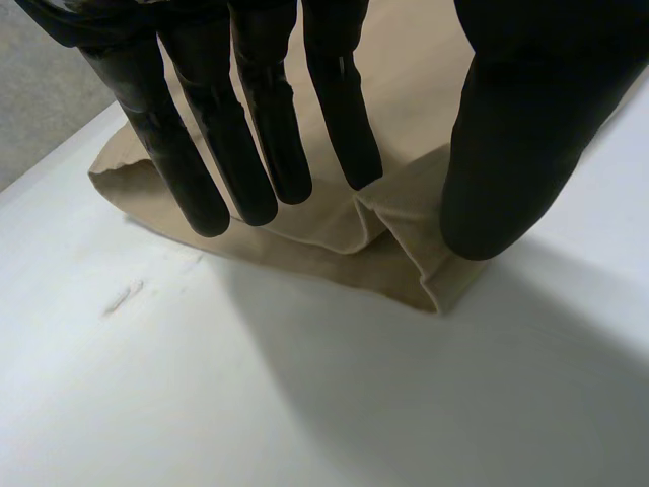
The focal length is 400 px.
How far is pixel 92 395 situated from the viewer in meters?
0.17

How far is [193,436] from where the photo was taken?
0.434 feet

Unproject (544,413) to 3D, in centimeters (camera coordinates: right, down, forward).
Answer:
(5.3, 4.0, 9.5)

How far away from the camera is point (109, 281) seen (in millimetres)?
229

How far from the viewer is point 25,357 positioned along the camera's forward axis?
0.22 meters

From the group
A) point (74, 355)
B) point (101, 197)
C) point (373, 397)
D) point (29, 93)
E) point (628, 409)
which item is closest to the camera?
point (628, 409)

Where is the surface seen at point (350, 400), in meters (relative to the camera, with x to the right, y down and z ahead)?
(0.007, 0.045, 0.116)

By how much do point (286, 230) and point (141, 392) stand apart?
0.285ft

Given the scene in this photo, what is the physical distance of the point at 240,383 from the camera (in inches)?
5.40

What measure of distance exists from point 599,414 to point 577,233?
5.3 centimetres

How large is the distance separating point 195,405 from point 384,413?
70 mm

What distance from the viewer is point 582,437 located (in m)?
0.09

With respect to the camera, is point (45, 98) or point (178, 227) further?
point (45, 98)

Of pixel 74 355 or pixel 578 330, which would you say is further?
pixel 74 355

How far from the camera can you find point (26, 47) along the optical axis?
1.900 feet

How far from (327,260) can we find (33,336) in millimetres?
191

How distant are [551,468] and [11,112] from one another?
30.72 inches

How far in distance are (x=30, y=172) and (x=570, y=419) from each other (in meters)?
0.72

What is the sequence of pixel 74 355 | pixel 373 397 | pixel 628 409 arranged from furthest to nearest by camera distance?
1. pixel 74 355
2. pixel 373 397
3. pixel 628 409

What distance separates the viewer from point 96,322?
20.6cm

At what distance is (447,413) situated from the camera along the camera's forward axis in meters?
0.10

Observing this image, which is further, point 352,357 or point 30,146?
point 30,146

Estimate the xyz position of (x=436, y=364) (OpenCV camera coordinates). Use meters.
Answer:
(0.031, 0.033, 0.112)
